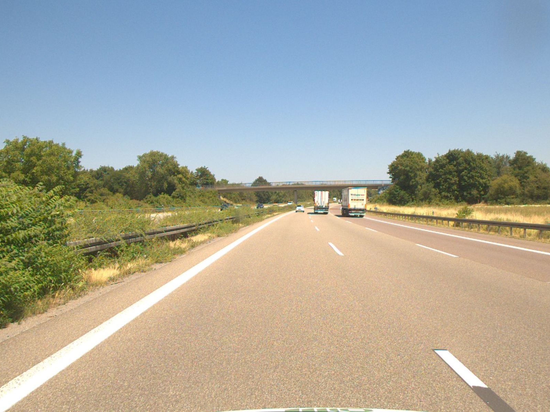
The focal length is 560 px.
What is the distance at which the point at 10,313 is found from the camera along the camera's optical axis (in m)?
7.34

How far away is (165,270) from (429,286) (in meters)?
6.17

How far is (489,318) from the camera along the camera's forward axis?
7679mm

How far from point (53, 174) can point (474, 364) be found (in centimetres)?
5774

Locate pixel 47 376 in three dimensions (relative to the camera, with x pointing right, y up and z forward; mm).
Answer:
(-2020, -1453, 5049)

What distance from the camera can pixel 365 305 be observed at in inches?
339

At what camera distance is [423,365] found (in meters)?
5.37

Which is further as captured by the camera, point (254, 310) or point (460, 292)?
point (460, 292)

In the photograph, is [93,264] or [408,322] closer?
[408,322]

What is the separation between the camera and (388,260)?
634 inches

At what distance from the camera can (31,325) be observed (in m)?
7.39

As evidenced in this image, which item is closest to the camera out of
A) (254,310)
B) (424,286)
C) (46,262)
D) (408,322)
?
(408,322)

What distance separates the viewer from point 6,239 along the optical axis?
8.65m

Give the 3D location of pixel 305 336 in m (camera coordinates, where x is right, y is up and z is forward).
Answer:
(0.36, -1.47, 6.54)

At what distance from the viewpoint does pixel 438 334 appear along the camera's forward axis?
6683 millimetres

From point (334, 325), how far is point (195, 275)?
5.73 meters

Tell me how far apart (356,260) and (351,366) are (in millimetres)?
11031

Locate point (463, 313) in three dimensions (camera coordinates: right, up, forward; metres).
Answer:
(2.77, -1.52, 8.07)

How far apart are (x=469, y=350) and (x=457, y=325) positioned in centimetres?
139

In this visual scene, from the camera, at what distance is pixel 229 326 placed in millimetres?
7130

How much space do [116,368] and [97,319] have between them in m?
2.25

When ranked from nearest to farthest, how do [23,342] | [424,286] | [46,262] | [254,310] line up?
[23,342] < [254,310] < [46,262] < [424,286]

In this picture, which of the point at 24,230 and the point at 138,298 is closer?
the point at 138,298
